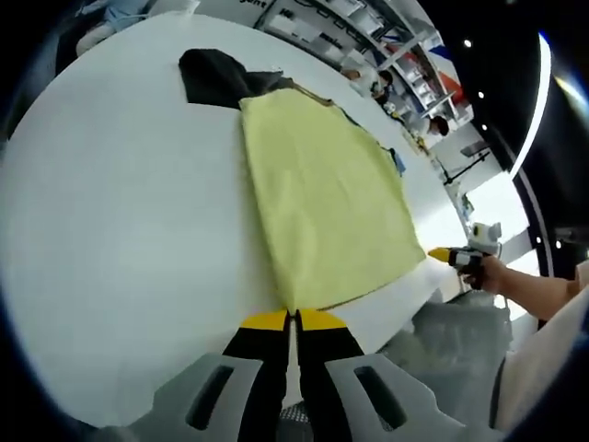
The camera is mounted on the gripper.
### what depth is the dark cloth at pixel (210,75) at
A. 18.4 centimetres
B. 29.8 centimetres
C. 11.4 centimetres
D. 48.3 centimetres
A. 18.4 centimetres

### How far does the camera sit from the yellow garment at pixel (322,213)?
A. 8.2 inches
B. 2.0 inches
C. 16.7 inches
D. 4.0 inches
A. 8.2 inches

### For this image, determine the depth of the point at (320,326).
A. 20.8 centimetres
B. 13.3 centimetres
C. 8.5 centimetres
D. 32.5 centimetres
C. 8.5 centimetres

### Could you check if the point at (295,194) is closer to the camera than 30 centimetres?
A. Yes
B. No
A. Yes

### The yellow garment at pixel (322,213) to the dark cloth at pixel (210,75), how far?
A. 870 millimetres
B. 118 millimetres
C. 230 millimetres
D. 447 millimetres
C. 230 millimetres

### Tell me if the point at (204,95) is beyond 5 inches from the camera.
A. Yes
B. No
A. Yes

